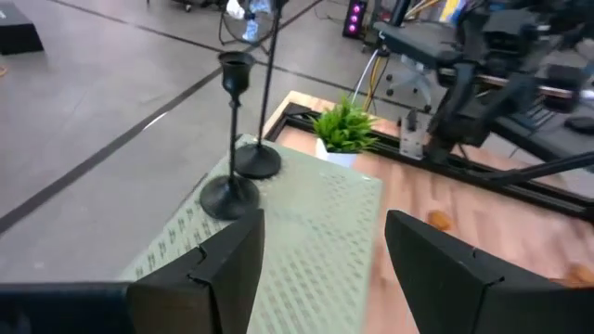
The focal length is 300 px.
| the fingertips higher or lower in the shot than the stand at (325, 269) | higher |
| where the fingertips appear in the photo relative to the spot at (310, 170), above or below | below |
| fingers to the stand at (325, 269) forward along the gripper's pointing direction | 0.160 meters |
